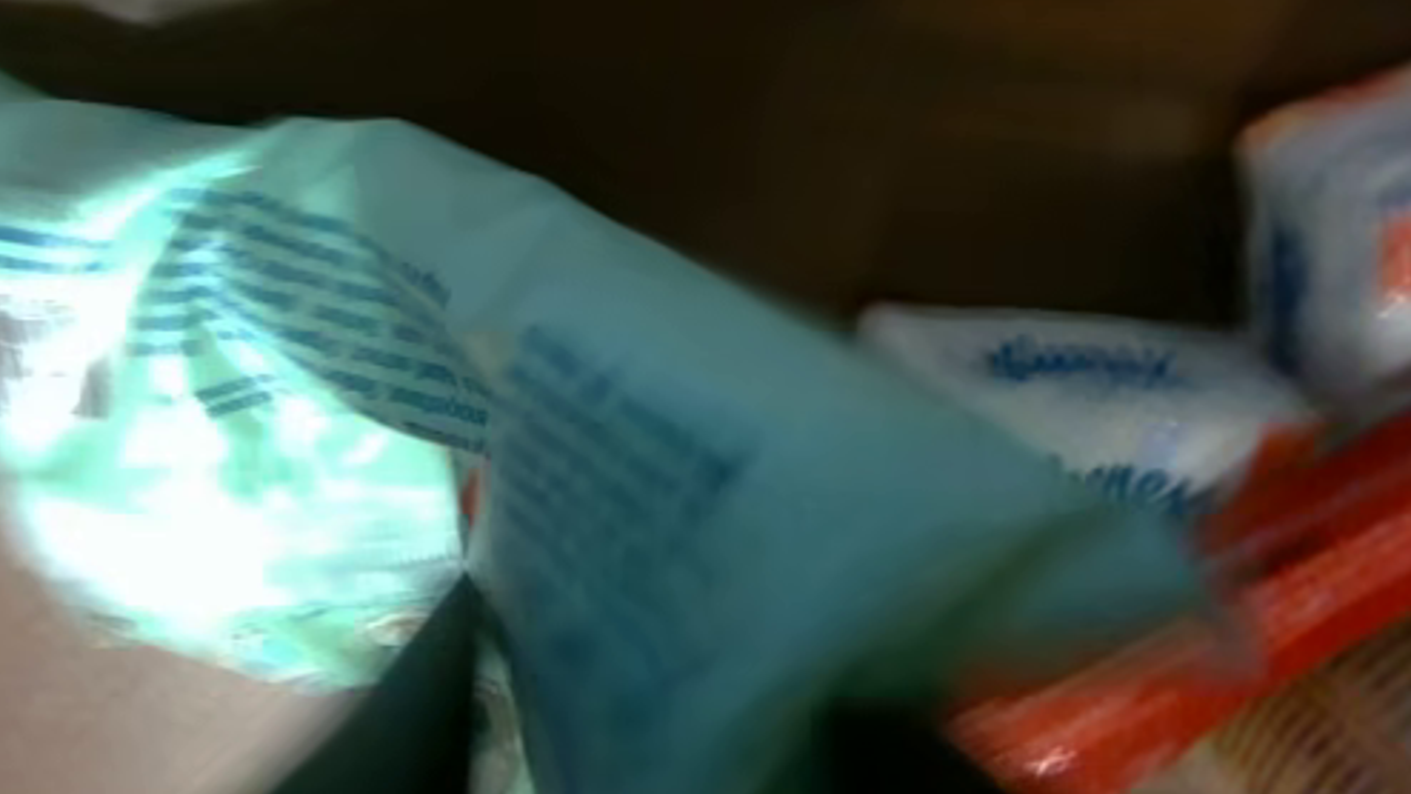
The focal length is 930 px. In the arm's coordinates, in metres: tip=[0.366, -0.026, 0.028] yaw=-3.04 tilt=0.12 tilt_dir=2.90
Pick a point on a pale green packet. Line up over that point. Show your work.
Pale green packet: at (301, 309)
Going straight down, the gripper lands at: (589, 418)
Gap right in the picture ~ -0.030 m
Gap up in the picture ~ 0.030 m
Picture right, in the arm's axes = (cos(yaw), sin(yaw)) = (cos(-3.04), sin(-3.04)) = (-0.995, -0.101)
Picture up, in the arm's axes = (-sin(yaw), cos(yaw)) = (0.101, -0.995)
Move = gap right * picture right + gap up * picture up = -0.030 * (-0.995, -0.101) + 0.030 * (0.101, -0.995) = (0.033, -0.027) m
Target = tip + move = (0.366, -0.026) + (0.033, -0.027) = (0.399, -0.053) m
Distance to move = sqrt(0.033**2 + (-0.027)**2) = 0.043 m
Lined up already (within 0.02 m)? 0.043 >= 0.02, so no
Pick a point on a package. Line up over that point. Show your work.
Package: at (1392, 169)
Going straight down, the gripper lands at: (589, 418)
Gap right in the picture ~ 0.083 m
Gap up in the picture ~ 0.043 m
Picture right, in the arm's axes = (cos(yaw), sin(yaw)) = (cos(-3.04), sin(-3.04)) = (-0.995, -0.101)
Picture up, in the arm's axes = (-sin(yaw), cos(yaw)) = (0.101, -0.995)
Move = gap right * picture right + gap up * picture up = 0.083 * (-0.995, -0.101) + 0.043 * (0.101, -0.995) = (-0.078, -0.051) m
Target = tip + move = (0.366, -0.026) + (-0.078, -0.051) = (0.288, -0.077) m
Distance to move = sqrt((-0.078)**2 + (-0.051)**2) = 0.093 m
Lined up already (within 0.02 m)? 0.093 >= 0.02, so no
